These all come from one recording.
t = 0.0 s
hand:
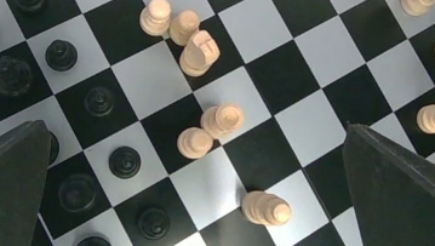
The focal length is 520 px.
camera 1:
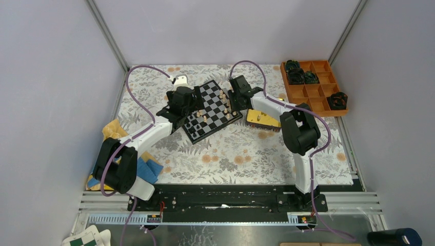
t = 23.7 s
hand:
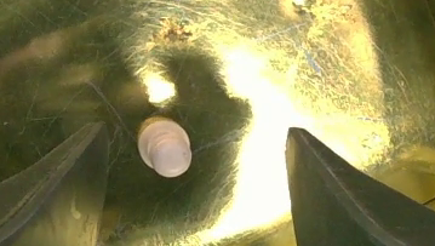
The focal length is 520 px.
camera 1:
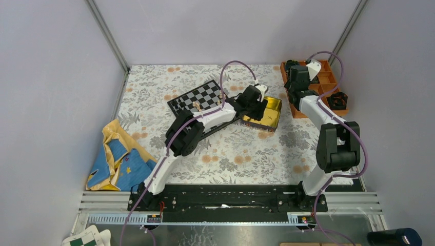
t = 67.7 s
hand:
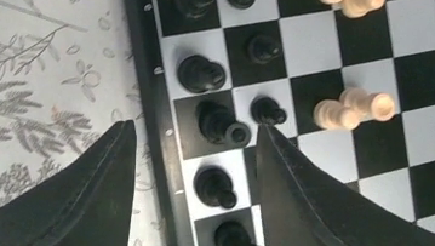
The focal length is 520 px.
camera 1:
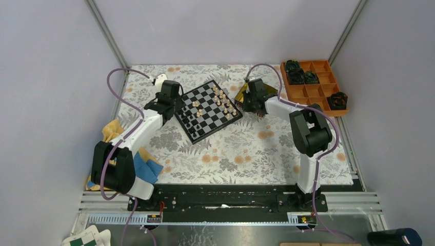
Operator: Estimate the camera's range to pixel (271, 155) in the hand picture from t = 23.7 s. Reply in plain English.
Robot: The range from the camera to pixel (271, 155) in the hand picture from t = 23.7 s is 0.185 m.
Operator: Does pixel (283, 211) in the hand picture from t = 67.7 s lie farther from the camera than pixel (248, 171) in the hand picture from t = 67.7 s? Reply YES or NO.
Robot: NO
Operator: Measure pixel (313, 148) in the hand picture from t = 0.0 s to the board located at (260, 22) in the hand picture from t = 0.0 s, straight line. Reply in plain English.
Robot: The distance from pixel (313, 148) in the hand picture from t = 0.0 s to the board located at (260, 22) in the hand picture from t = 0.0 s is 0.074 m.
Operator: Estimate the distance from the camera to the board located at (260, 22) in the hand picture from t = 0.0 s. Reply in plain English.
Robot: The board located at (260, 22) in the hand picture from t = 0.0 s has a depth from the camera of 0.285 m.
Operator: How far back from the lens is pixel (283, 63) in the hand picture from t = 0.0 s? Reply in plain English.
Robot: Pixel (283, 63) in the hand picture from t = 0.0 s lies at roughly 0.285 m from the camera.
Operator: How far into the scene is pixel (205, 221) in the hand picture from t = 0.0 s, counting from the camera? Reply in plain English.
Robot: Measured from the camera, pixel (205, 221) in the hand picture from t = 0.0 s is 0.270 m away.
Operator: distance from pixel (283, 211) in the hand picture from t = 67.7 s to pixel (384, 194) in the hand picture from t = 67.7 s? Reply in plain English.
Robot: Between pixel (283, 211) in the hand picture from t = 67.7 s and pixel (384, 194) in the hand picture from t = 67.7 s, the distance is 0.216 m.
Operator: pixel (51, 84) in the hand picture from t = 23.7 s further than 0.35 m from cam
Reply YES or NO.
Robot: NO
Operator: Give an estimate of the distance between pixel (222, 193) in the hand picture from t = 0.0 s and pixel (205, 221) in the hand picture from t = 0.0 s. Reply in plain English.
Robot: Going straight from pixel (222, 193) in the hand picture from t = 0.0 s to pixel (205, 221) in the hand picture from t = 0.0 s covers 0.016 m.
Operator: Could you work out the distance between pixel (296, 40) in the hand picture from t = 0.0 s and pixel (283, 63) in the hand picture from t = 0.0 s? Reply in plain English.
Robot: Taking depth into account, pixel (296, 40) in the hand picture from t = 0.0 s and pixel (283, 63) in the hand picture from t = 0.0 s are 0.016 m apart.
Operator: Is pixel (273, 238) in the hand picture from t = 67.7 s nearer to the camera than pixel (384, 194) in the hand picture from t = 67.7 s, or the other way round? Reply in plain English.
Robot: Of the two, pixel (384, 194) in the hand picture from t = 67.7 s and pixel (273, 238) in the hand picture from t = 67.7 s, the one nearest the camera is pixel (273, 238) in the hand picture from t = 67.7 s.
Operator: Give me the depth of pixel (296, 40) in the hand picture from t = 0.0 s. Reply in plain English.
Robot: The distance from the camera to pixel (296, 40) in the hand picture from t = 0.0 s is 0.288 m.
